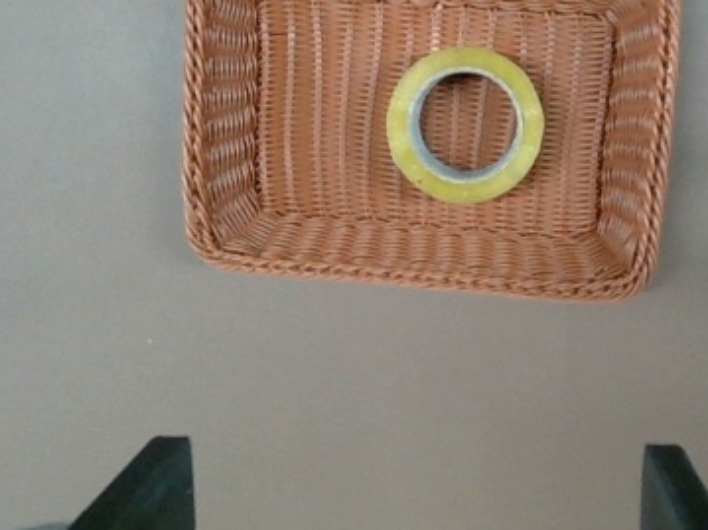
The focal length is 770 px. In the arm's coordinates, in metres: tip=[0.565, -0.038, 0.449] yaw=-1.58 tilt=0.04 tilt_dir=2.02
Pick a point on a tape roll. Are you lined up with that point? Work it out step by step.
Tape roll: at (442, 180)
Spot straight below the gripper: (476, 216)
Gap right in the picture ~ -0.023 m
Gap up in the picture ~ 0.033 m
Picture right, in the arm's axes = (cos(yaw), sin(yaw)) = (cos(-1.58), sin(-1.58)) = (-0.009, -1.000)
Picture up, in the arm's axes = (-sin(yaw), cos(yaw)) = (1.000, -0.009)
Move = gap right * picture right + gap up * picture up = -0.023 * (-0.009, -1.000) + 0.033 * (1.000, -0.009) = (0.033, 0.023) m
Target = tip + move = (0.565, -0.038) + (0.033, 0.023) = (0.598, -0.015) m
Distance to move = sqrt(0.033**2 + 0.023**2) = 0.040 m
Lined up (within 0.02 m)? 0.040 >= 0.02, so no
